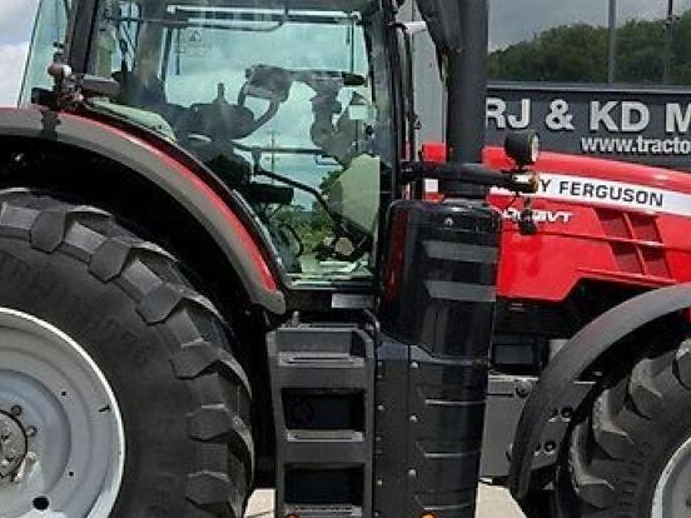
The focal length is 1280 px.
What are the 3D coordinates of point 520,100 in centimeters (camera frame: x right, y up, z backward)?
(152, 138, -1104)

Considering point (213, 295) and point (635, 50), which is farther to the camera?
point (635, 50)

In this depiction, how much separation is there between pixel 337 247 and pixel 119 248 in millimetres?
776

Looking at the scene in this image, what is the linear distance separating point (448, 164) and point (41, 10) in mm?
1485

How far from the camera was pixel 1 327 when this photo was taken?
3898 millimetres

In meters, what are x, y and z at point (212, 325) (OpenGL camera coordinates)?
(-0.39, -0.20, -3.81)

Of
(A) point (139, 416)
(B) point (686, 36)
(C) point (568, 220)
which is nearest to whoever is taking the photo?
(A) point (139, 416)

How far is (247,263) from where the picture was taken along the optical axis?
3.84m

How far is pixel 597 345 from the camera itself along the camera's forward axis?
3.94 meters

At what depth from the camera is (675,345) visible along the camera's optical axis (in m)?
4.08

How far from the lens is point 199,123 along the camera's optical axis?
13.9 ft

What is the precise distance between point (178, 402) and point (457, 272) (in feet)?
3.07

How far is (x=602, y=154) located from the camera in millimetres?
11052

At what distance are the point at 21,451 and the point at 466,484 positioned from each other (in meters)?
1.35

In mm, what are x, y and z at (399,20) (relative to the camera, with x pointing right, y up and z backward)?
(188, 819, -4374)

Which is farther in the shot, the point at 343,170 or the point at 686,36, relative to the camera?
the point at 686,36

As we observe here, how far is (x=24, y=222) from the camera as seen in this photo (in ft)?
12.4

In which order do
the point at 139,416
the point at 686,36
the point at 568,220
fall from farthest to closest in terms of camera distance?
the point at 686,36 → the point at 568,220 → the point at 139,416

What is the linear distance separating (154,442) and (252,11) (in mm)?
1439

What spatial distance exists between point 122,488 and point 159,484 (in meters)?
0.12

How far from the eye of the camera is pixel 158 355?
374 centimetres

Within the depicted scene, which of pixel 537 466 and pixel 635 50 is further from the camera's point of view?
pixel 635 50

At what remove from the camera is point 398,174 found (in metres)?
4.24
